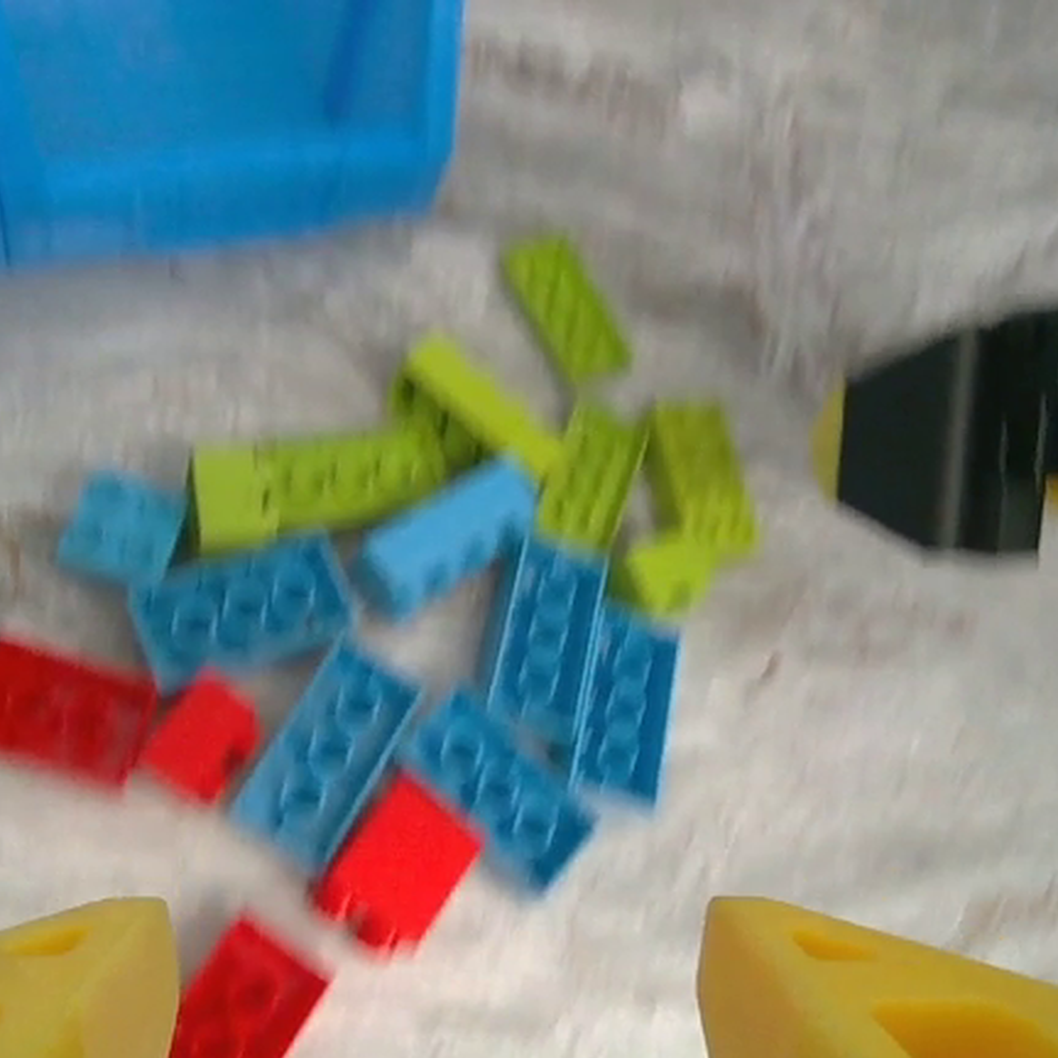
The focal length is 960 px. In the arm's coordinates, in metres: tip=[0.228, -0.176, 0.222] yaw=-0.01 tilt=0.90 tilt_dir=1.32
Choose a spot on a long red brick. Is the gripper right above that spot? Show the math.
Long red brick: at (238, 1042)
Spot straight below the gripper: (234, 988)
Gap right in the picture: about 0.003 m
Gap up in the picture: about -0.013 m
Picture right, in the arm's axes = (cos(yaw), sin(yaw)) = (cos(-0.01), sin(-0.01)) = (1.000, -0.010)
Picture up, in the arm's axes = (-sin(yaw), cos(yaw)) = (0.010, 1.000)
Move = gap right * picture right + gap up * picture up = 0.003 * (1.000, -0.010) + (-0.013) * (0.010, 1.000) = (0.003, -0.013) m
New position = tip + move = (0.228, -0.176) + (0.003, -0.013) = (0.231, -0.189) m
Distance to move = sqrt(0.003^2 + (-0.013)^2) = 0.013 m
Lined up (within 0.02 m)? 0.013 < 0.02, so yes
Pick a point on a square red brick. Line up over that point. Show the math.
Square red brick: at (402, 858)
Spot straight below the gripper: (234, 988)
Gap right in the picture: about 0.044 m
Gap up in the picture: about 0.034 m
Picture right, in the arm's axes = (cos(yaw), sin(yaw)) = (cos(-0.01), sin(-0.01)) = (1.000, -0.010)
Picture up, in the arm's axes = (-sin(yaw), cos(yaw)) = (0.010, 1.000)
Move = gap right * picture right + gap up * picture up = 0.044 * (1.000, -0.010) + 0.034 * (0.010, 1.000) = (0.044, 0.034) m
New position = tip + move = (0.228, -0.176) + (0.044, 0.034) = (0.272, -0.142) m
Distance to move = sqrt(0.044^2 + 0.034^2) = 0.056 m
Lined up to begin with (within 0.02 m)? 0.056 >= 0.02, so no
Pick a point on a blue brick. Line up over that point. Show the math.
Blue brick: at (498, 784)
Spot straight below the gripper: (234, 988)
Gap right in the picture: about 0.076 m
Gap up in the picture: about 0.060 m
Picture right, in the arm's axes = (cos(yaw), sin(yaw)) = (cos(-0.01), sin(-0.01)) = (1.000, -0.010)
Picture up, in the arm's axes = (-sin(yaw), cos(yaw)) = (0.010, 1.000)
Move = gap right * picture right + gap up * picture up = 0.076 * (1.000, -0.010) + 0.060 * (0.010, 1.000) = (0.077, 0.059) m
New position = tip + move = (0.228, -0.176) + (0.077, 0.059) = (0.305, -0.117) m
Distance to move = sqrt(0.077^2 + 0.059^2) = 0.097 m
Lined up to begin with (within 0.02 m)? 0.097 >= 0.02, so no
